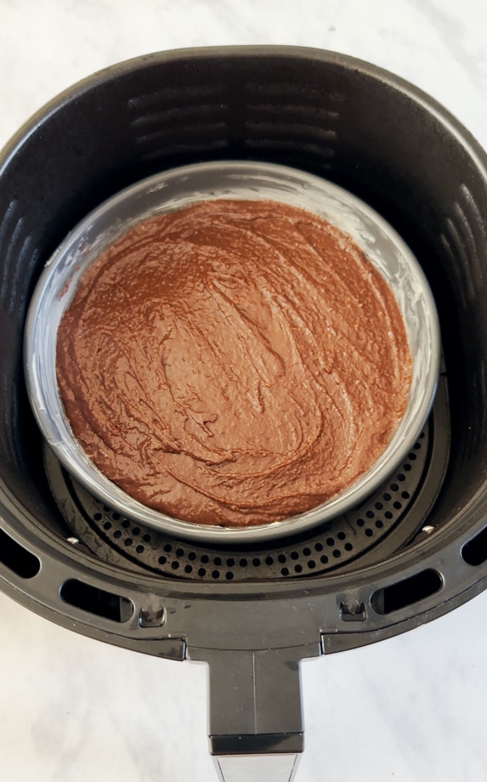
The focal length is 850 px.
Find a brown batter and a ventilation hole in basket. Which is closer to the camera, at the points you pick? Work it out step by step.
Brown batter: at (233, 363), depth ~ 40.3 cm
Ventilation hole in basket: at (96, 601), depth ~ 32.4 cm
Compare the depths: 32.4 < 40.3
Closer to the camera: ventilation hole in basket
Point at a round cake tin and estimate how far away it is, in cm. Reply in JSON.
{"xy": [178, 198], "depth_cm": 42.8}
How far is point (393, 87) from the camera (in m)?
0.363
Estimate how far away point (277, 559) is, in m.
0.379
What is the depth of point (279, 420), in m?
0.393
